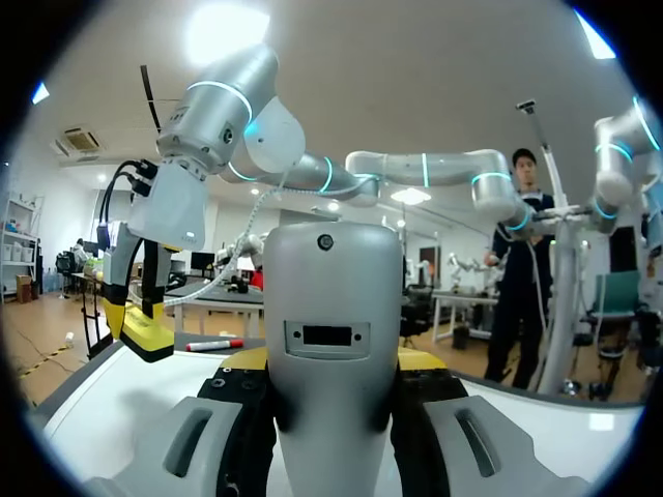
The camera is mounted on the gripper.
Q1. Out of the surface at x=432, y=267 and the probe near x=333, y=332, which one is the farther away?
[A] the probe near x=333, y=332 [B] the surface at x=432, y=267
A1. B

Q2. Give me the depth of the surface at x=304, y=419.
[A] 0.05 meters [B] 0.07 meters
A2. B

Q3. Checking: how far is the probe near x=333, y=332 from the surface at x=432, y=267?
[A] 8.64 meters [B] 5.46 meters [C] 13.67 meters
A3. B

Q4. Is it the surface at x=434, y=224 or the surface at x=251, y=177 that's farther from the camera?
[A] the surface at x=251, y=177 [B] the surface at x=434, y=224
A4. B

Q5. Find the depth of the surface at x=392, y=392.
[A] 0.04 meters [B] 0.07 meters
A5. B

Q6. How far away does the surface at x=248, y=204 sit from the point where this was shot?
[A] 3.19 meters [B] 2.21 meters [C] 4.61 meters [D] 1.53 meters
A6. C

Q7. Estimate depth: the surface at x=466, y=348.
[A] 2.46 meters [B] 0.54 meters [C] 1.16 meters
A7. A

